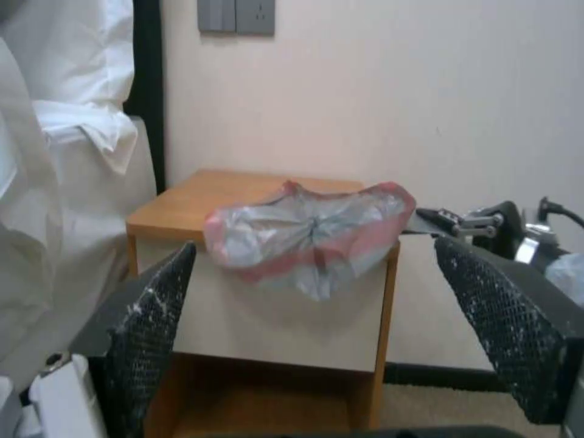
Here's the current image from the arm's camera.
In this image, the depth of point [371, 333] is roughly 17.7 in.
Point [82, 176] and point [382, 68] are 22.7 in apart.
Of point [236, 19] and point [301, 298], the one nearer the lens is point [301, 298].
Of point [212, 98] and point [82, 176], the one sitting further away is point [212, 98].
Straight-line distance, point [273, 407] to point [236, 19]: 26.2 in.
